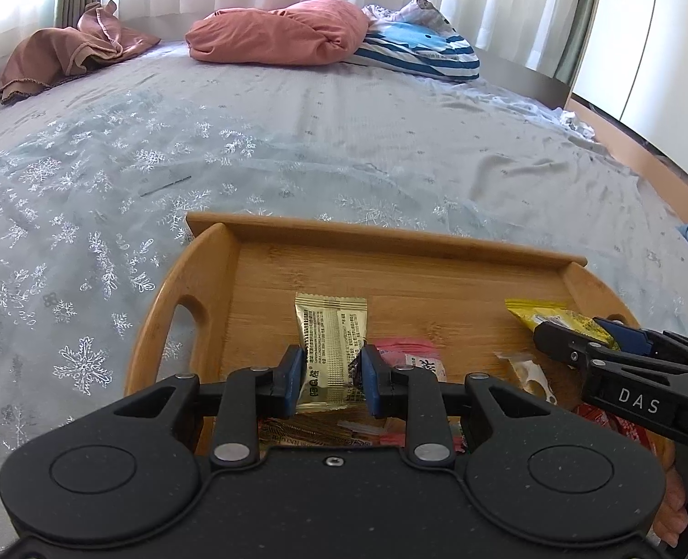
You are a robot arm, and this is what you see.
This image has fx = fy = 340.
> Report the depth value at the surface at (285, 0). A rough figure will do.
That's 104 cm.
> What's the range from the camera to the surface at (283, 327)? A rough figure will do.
The surface at (283, 327) sits about 20 cm away.
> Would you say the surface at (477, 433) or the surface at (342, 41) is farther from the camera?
The farther one is the surface at (342, 41).
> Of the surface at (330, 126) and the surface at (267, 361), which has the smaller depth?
The surface at (267, 361) sits closer.
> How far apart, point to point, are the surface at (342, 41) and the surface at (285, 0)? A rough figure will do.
I get 65 cm.
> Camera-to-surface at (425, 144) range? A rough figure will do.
48 cm.
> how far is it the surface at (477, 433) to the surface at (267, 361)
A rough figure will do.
Around 13 cm.
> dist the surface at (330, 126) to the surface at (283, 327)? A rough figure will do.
Somewhere around 37 cm.
